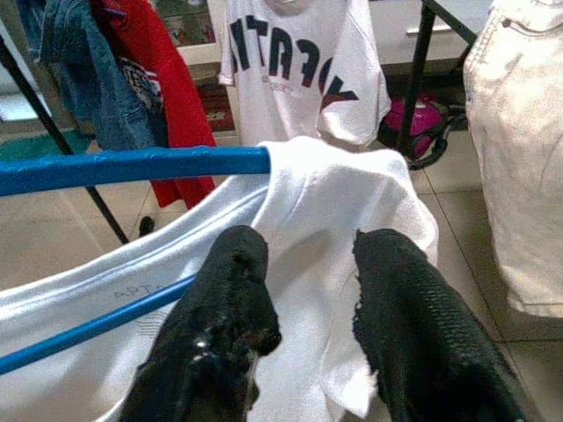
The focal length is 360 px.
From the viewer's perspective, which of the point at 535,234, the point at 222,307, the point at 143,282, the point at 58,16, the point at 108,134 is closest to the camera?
the point at 222,307

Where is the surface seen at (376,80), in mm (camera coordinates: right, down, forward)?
(178, -238, 652)

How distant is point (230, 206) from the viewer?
0.141 meters

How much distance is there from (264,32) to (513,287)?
2.111ft

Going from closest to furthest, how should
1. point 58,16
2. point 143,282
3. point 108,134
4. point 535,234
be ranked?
point 143,282 → point 535,234 → point 58,16 → point 108,134

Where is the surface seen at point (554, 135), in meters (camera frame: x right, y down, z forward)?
(0.251, -0.068, 0.321)

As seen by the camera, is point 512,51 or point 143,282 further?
point 512,51

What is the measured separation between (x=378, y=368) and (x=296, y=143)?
0.341ft

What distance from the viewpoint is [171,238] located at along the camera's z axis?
157 mm

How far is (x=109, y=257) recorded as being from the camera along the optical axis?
0.558 feet

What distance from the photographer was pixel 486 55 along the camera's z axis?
407 millimetres

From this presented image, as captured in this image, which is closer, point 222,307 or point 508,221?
point 222,307

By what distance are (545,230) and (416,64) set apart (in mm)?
608

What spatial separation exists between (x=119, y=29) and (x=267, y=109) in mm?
353

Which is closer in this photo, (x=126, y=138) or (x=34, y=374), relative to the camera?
(x=34, y=374)

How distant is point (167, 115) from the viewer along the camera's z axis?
66.6cm

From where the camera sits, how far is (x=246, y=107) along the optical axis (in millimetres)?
872

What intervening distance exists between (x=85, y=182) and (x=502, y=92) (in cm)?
41.2

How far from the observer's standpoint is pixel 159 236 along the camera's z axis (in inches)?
6.46

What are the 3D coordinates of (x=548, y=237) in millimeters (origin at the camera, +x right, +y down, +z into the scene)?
(262, 28, 343)

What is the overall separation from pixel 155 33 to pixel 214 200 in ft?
1.784

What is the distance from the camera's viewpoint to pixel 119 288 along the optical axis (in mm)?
153

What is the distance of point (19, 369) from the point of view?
0.169 metres
